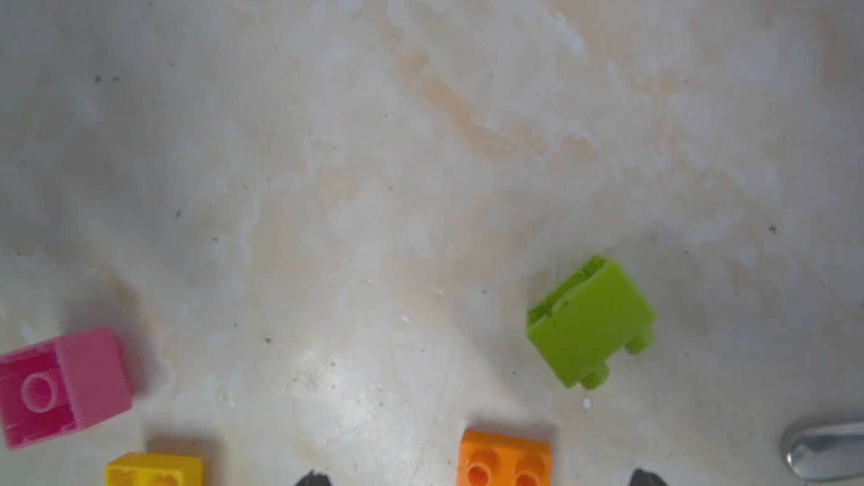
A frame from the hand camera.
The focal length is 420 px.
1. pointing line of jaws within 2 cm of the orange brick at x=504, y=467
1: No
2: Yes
1
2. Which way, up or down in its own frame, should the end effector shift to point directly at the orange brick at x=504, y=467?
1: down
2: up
1
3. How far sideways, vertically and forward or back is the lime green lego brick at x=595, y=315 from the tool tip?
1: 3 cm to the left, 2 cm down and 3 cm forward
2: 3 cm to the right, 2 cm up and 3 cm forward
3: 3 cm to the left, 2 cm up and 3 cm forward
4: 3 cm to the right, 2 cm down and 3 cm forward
2
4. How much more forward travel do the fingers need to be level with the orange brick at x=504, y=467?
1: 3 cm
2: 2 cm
1
